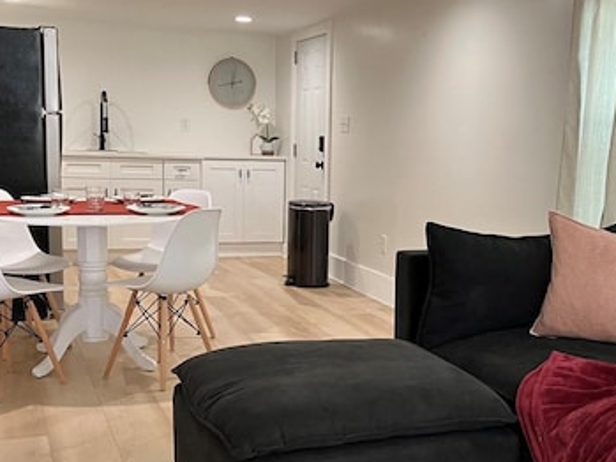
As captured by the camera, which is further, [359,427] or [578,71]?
[578,71]

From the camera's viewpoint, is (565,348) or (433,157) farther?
(433,157)

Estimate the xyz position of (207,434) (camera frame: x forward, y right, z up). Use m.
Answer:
(2.50, -0.28, -0.57)

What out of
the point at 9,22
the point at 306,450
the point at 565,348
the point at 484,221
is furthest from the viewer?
the point at 9,22

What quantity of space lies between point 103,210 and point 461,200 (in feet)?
7.18

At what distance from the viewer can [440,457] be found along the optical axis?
2334mm

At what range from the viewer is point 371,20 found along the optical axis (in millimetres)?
6648

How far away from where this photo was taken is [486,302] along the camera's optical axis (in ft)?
10.3

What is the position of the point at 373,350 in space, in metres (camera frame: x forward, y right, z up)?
(2.77, 0.21, -0.37)

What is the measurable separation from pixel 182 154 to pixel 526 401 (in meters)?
6.64

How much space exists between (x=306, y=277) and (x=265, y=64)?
9.53ft

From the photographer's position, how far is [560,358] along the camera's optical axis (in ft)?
8.32

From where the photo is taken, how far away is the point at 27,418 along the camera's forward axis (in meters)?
3.68

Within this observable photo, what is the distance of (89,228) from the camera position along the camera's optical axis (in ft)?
14.6

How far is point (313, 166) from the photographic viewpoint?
7962 mm

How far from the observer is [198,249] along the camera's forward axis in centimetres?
409

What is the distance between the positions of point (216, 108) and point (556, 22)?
4965 millimetres

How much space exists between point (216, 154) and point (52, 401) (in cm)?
524

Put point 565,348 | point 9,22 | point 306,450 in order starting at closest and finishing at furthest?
point 306,450 < point 565,348 < point 9,22

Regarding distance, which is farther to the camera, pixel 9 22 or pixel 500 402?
pixel 9 22

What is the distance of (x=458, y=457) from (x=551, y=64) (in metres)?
2.74

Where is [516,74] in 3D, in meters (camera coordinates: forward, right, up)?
(4.83, 1.14, 0.85)

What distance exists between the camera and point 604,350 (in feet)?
9.36
